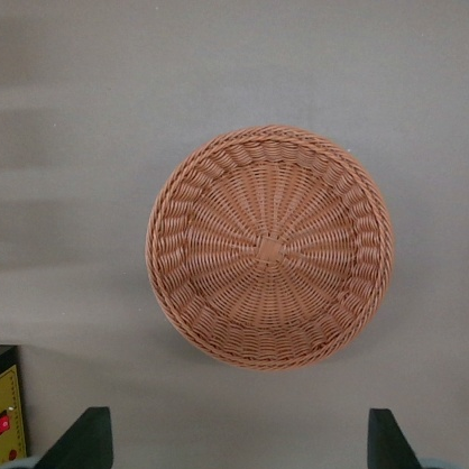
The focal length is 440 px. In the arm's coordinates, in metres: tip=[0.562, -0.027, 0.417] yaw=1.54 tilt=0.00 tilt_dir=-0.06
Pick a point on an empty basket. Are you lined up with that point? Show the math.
Empty basket: pixel (269, 246)
Going straight down, the gripper lands at: (264, 262)
Offset right in the image: about 0.007 m
Offset up in the image: about 0.022 m
Image right, in the arm's axes = (cos(yaw), sin(yaw)) = (cos(1.54), sin(1.54)) = (0.031, 1.000)
Image up, in the arm's axes = (-sin(yaw), cos(yaw)) = (-1.000, 0.031)
Move = offset right * image right + offset up * image up = 0.007 * (0.031, 1.000) + 0.022 * (-1.000, 0.031) = (-0.022, 0.008) m
Target = tip + move = (0.562, -0.027) + (-0.022, 0.008) = (0.540, -0.019) m
Length of the move = sqrt((-0.022)^2 + 0.008^2) = 0.023 m
Lined up (within 0.02 m)? 0.023 >= 0.02, so no
